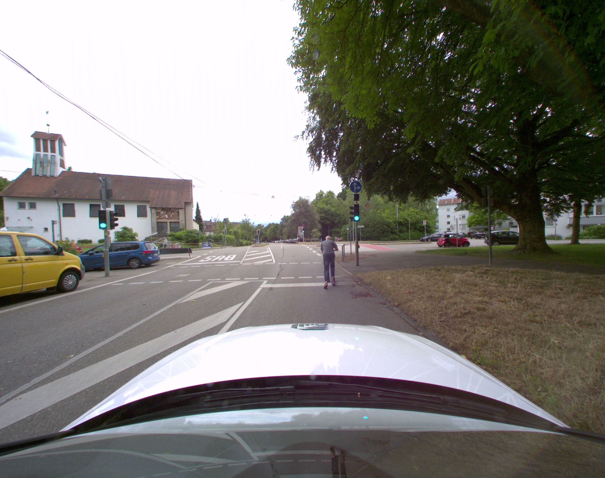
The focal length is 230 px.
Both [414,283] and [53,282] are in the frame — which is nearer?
[414,283]

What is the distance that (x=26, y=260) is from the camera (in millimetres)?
6156

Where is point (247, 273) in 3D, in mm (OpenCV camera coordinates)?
(-2616, 1549, 9983)

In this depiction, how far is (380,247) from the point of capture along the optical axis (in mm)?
26299

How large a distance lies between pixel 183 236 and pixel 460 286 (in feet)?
123

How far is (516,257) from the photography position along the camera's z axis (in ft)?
33.5

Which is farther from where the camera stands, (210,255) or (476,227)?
(476,227)

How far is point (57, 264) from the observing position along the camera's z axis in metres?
6.99

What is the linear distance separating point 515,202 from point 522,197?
1.75 m

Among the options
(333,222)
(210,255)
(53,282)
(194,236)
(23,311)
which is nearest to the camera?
(23,311)

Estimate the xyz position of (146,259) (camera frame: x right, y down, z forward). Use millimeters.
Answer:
(-9508, 1283, 13435)

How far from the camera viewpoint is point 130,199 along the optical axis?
131 ft

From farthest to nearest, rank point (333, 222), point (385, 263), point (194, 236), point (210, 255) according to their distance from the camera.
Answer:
point (333, 222), point (194, 236), point (210, 255), point (385, 263)

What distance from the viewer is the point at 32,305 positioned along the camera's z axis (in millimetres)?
5772

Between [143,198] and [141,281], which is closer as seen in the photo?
[141,281]

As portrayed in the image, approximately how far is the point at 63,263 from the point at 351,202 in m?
40.4

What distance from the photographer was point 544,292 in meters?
4.15

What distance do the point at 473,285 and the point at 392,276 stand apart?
209cm

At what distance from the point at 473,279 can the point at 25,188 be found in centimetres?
5790

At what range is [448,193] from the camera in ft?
54.7

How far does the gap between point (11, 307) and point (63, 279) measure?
1620 mm

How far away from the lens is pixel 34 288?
6342 millimetres

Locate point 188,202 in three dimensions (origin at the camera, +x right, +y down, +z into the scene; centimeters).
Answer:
(-2301, -680, 4403)
